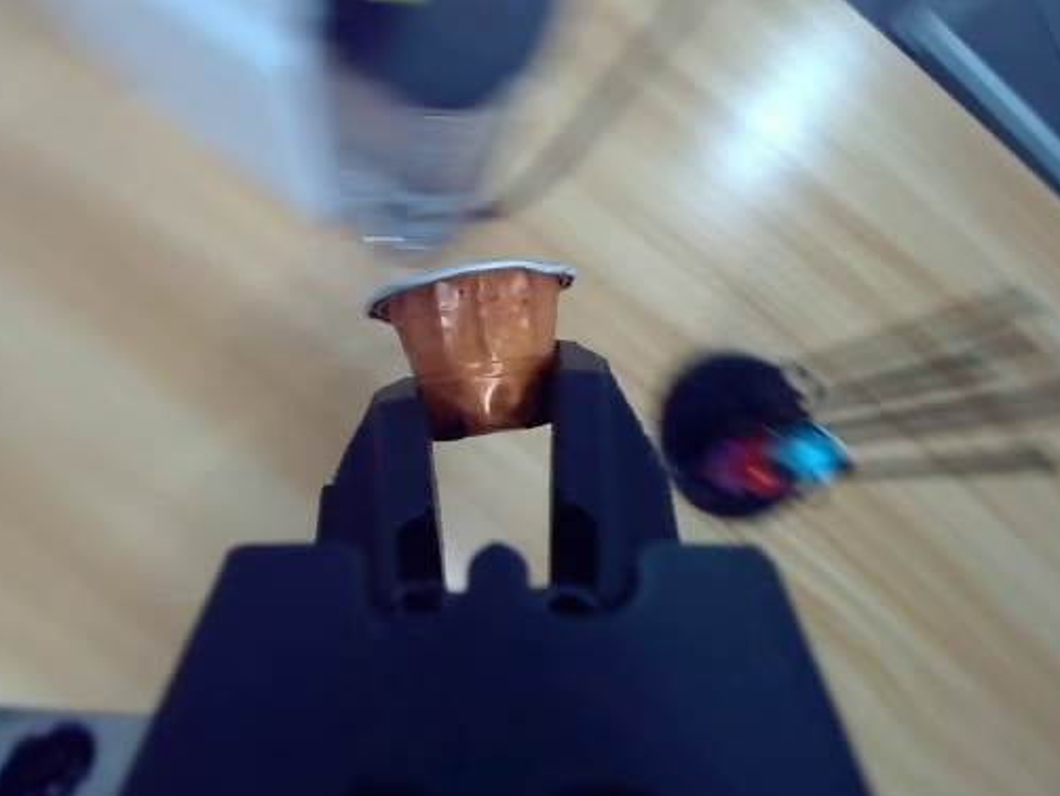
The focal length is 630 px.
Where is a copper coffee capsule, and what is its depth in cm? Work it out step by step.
Location: (471, 326)
Edges: (467, 267), (492, 430)
Size in the image = √((492 - 467)² + (430 - 267)²) = 165 px
Physical size ≈ 2.8 cm
Distance from the camera = focal length · physical size / size in the image = 630 · 2.8 / 165 = 10.7 cm
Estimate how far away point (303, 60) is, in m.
0.234
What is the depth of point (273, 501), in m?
0.347
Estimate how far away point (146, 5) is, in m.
0.269
